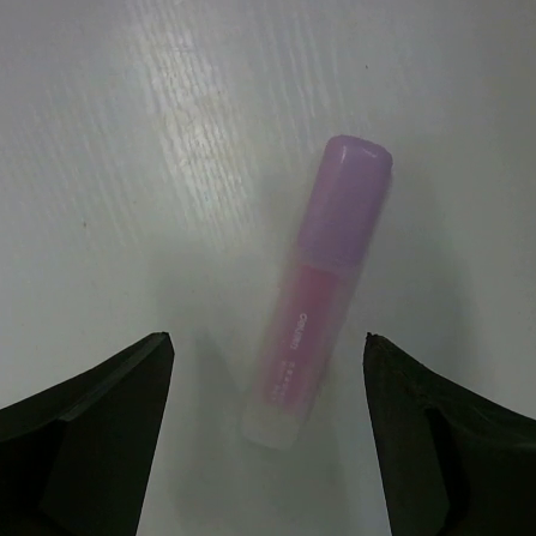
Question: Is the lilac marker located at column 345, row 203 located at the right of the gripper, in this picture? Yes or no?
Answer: yes

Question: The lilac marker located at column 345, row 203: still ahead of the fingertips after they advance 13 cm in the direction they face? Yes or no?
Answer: no

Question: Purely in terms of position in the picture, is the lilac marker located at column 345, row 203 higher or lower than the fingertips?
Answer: higher

